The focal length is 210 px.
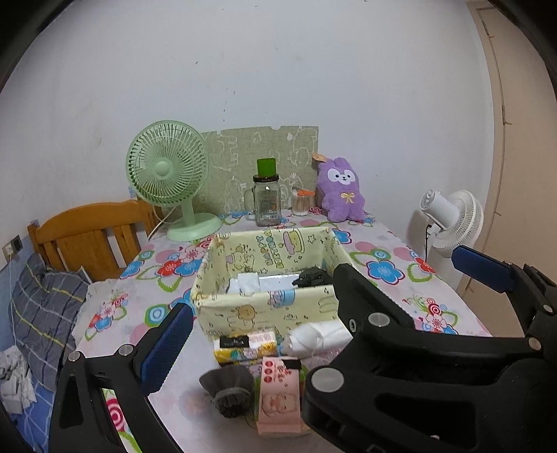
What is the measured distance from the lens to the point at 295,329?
205 mm

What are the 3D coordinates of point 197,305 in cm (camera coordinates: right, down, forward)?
(-8.8, 6.5, 20.8)

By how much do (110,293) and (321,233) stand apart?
456mm

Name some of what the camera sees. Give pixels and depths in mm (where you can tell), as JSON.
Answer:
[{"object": "yellow tissue pack", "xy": [244, 348], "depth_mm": 212}, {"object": "green desk fan", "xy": [167, 174], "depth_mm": 420}, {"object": "wooden headboard", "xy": [91, 230]}, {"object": "white rolled cloth", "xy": [320, 336], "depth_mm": 200}, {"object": "cotton-swab tub", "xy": [301, 204], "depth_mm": 656}, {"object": "grey rolled sock", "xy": [228, 387], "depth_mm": 180}]

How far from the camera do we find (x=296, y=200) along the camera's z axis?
0.652m

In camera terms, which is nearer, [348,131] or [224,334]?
[224,334]

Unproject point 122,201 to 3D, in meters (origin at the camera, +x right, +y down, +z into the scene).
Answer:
(-0.592, -0.157, 0.631)

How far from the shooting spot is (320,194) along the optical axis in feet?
2.319

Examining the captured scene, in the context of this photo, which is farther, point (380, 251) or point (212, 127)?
point (212, 127)

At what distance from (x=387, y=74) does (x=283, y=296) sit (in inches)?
33.42

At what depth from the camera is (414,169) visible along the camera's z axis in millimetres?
725

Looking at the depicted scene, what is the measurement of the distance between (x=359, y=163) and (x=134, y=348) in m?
0.789

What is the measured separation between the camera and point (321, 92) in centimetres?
56.6

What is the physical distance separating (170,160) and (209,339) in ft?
1.248

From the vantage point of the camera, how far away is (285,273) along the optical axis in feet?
1.243

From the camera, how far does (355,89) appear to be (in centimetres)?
56.5

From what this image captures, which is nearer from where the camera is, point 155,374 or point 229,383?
point 155,374

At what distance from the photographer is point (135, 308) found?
1.036 feet
